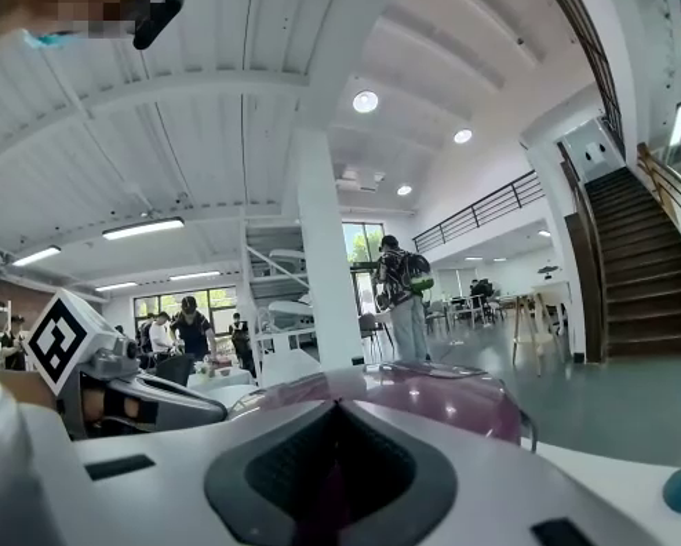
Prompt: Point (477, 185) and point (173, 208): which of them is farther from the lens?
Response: Point (477, 185)

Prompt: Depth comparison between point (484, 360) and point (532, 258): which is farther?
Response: Point (532, 258)

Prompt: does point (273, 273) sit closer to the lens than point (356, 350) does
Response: No

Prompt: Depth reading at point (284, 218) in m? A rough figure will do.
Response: Approximately 3.2 meters

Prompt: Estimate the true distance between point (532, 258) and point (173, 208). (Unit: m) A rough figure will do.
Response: Approximately 9.1 meters

